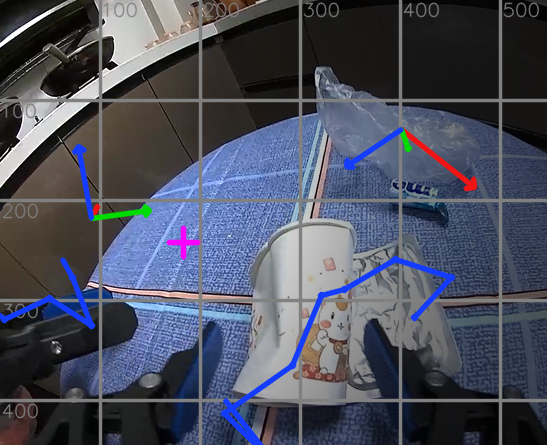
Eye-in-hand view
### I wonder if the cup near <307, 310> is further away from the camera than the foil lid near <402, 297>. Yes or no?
no

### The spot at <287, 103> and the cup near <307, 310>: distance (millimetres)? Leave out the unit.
920

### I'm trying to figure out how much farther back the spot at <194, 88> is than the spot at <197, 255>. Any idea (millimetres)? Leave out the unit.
583

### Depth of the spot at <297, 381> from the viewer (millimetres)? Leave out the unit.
92

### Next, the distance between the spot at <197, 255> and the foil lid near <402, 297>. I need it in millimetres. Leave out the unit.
178

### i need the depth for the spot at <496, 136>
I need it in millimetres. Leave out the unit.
227

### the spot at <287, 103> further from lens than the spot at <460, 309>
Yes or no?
yes

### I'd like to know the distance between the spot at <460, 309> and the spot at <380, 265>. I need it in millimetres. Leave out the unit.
58

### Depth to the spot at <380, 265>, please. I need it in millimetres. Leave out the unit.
163

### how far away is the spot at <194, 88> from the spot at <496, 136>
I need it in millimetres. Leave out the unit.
864

